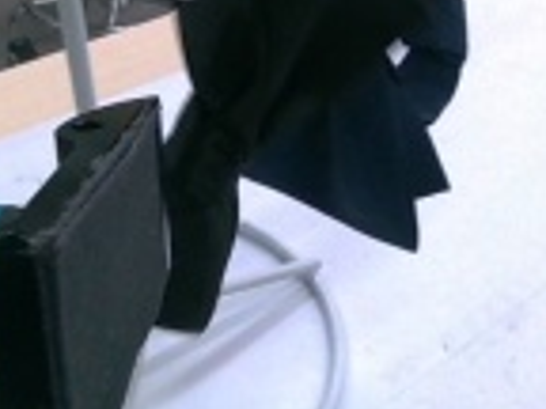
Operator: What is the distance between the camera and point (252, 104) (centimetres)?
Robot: 15.9 cm
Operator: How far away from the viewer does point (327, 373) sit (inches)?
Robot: 12.0 in
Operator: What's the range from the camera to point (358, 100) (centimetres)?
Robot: 16.8 cm
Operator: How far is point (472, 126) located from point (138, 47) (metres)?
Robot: 0.188 m
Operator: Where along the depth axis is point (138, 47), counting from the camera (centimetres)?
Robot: 45.6 cm
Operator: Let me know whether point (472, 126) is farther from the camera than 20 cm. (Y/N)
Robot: Y
